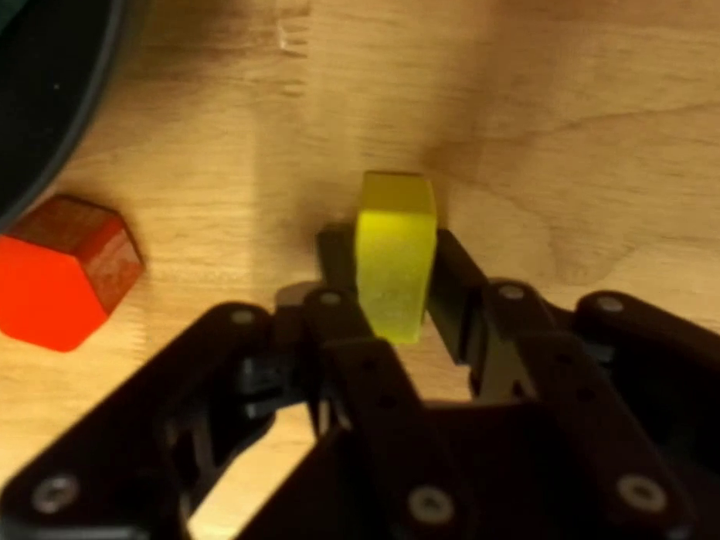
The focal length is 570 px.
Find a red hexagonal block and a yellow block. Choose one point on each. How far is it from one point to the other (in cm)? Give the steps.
Red hexagonal block: at (42, 293), depth ≈ 16.3 cm
Yellow block: at (396, 254), depth ≈ 14.5 cm
Gap in the image plane ≈ 10.0 cm
Depth gap = 16.3 - 14.5 = 1.8 cm
Distance = sqrt(gap in the image plane^2 + depth gap^2) = sqrt(10.0^2 + 1.8^2) = 10.2 cm
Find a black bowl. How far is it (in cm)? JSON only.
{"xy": [100, 84], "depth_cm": 10.7}
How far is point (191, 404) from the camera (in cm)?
9.7
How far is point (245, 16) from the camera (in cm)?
15.5
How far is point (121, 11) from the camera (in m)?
0.100
